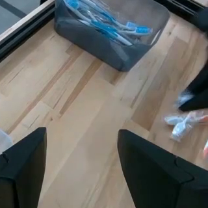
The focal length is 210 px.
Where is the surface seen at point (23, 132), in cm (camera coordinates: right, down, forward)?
(-11.7, 4.2, 28.9)

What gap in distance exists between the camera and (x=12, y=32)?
0.352 metres

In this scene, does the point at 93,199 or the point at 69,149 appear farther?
the point at 69,149

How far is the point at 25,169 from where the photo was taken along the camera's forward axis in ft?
0.209

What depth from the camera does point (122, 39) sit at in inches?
16.96

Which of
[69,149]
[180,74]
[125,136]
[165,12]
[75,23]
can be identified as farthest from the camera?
[180,74]

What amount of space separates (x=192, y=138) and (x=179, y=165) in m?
0.350

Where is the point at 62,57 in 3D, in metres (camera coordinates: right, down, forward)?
(-0.077, -0.087, 0.386)

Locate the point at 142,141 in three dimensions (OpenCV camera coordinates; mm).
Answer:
(15, 16, 93)

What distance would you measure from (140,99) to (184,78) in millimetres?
131

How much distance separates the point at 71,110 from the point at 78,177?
105 mm

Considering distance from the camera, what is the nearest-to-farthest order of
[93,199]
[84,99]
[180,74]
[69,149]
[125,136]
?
[125,136] → [93,199] → [69,149] → [84,99] → [180,74]

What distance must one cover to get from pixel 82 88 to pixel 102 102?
41mm

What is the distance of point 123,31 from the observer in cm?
43.0

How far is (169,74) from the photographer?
0.465 meters

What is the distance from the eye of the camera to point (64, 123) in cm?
32.1

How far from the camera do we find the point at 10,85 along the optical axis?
12.51 inches

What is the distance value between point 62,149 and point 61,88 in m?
0.107

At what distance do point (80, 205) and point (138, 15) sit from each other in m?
0.377

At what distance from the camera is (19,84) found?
32.4 centimetres

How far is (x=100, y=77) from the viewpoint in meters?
0.394

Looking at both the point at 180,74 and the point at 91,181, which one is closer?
the point at 91,181
